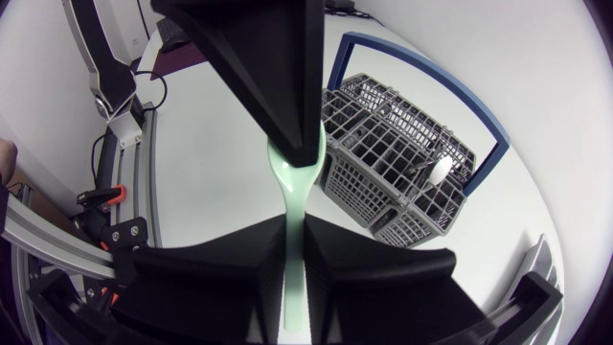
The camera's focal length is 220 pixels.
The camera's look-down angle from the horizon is 59°.
